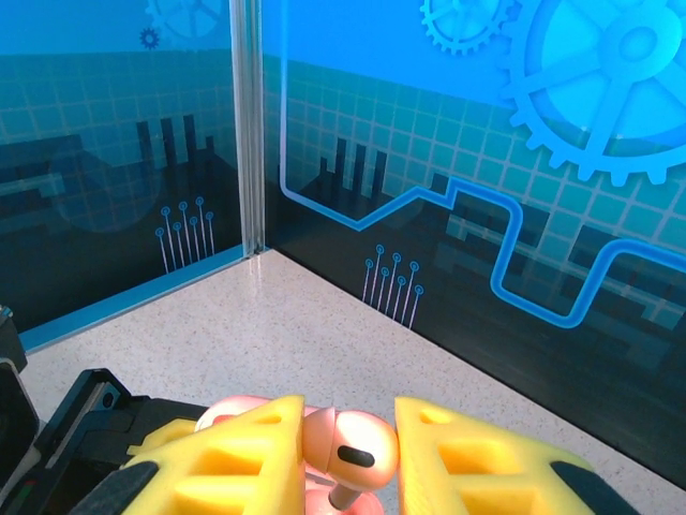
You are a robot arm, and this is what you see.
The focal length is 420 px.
<question>Say how much deeper the spot at pixel (175, 231) sits than the spot at pixel (4, 338). In meters, please. Roughly is fine.</question>
<answer>0.72</answer>
<question>Work out how far the pink earbud at (359, 446) is from the camera's viewpoint. In meters, please. Roughly is fine.</question>
<answer>0.08</answer>
<question>What is the distance between the camera and the spot at pixel (470, 413) (meters)? Roughly is fine.</question>
<answer>0.62</answer>
<question>Range to the spot at pixel (431, 180) (meters)? Roughly is fine.</question>
<answer>0.64</answer>
<question>Please report the distance between the lens and the spot at pixel (457, 317). In meters, please. Roughly is fine.</question>
<answer>0.69</answer>
<question>Where along the depth axis is the spot at pixel (362, 256), counting from the camera (meters)? Roughly is fine.</question>
<answer>0.79</answer>
<question>Range to the spot at pixel (26, 299) (meters)? Roughly is fine.</question>
<answer>0.68</answer>
<question>In three-dimensional space, how far apart are the spot at pixel (4, 338) and the pink earbud at (359, 446) (meters)? Roughly is fine.</question>
<answer>0.11</answer>
